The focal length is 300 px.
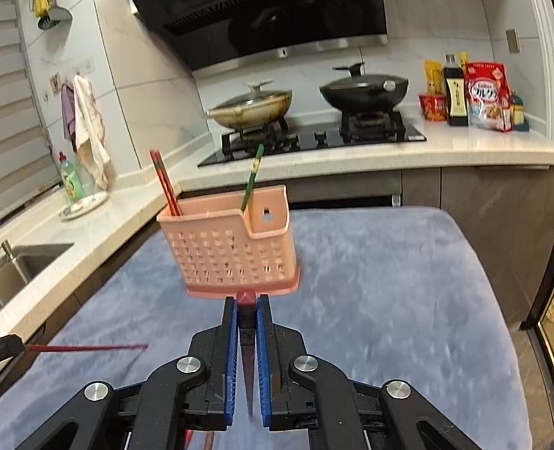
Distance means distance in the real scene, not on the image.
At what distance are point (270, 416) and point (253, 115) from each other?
3.288ft

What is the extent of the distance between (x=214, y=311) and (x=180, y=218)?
0.488 ft

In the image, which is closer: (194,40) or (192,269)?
(192,269)

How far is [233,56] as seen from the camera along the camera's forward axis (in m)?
1.149

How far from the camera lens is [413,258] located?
0.447 meters

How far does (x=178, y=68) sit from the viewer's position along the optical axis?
1170mm

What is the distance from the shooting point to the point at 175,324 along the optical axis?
0.412 m

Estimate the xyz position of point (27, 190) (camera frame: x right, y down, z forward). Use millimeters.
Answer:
(-975, -146, 870)

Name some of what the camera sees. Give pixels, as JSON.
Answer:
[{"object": "dark red chopstick", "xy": [246, 318]}]

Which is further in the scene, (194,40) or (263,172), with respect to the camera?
(194,40)

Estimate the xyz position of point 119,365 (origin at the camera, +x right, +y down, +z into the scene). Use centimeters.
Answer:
(-21.8, 19.9, 34.3)

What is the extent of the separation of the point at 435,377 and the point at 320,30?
120.6 cm

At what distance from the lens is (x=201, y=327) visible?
400mm

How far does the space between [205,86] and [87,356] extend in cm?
130.4

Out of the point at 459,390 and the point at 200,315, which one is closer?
the point at 459,390

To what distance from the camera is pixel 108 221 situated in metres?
0.713

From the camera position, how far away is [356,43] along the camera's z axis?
1046 mm

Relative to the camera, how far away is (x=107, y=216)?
753mm
